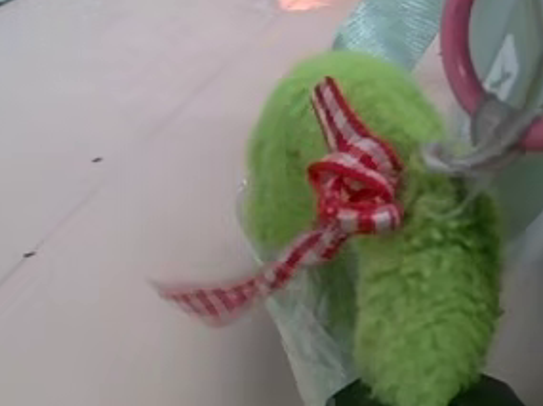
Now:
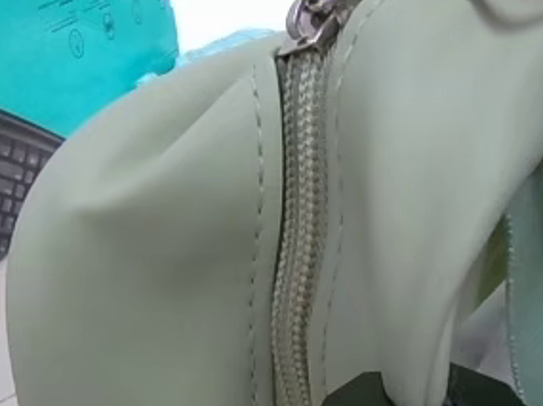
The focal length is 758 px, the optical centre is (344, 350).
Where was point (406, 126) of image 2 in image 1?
out of view
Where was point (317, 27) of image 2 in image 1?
moved
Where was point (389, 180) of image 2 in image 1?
out of view
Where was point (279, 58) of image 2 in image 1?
out of view
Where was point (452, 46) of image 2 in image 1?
out of view
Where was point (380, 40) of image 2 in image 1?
out of view
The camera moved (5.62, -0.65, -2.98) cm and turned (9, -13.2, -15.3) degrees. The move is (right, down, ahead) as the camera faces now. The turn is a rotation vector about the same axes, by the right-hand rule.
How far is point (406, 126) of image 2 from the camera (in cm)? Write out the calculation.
Match in image 1: out of view, so can't triangulate
Depth ~ 9.3 cm
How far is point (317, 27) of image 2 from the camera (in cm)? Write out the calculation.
Match in image 1: it moved, so can't triangulate
Depth ~ 10.6 cm
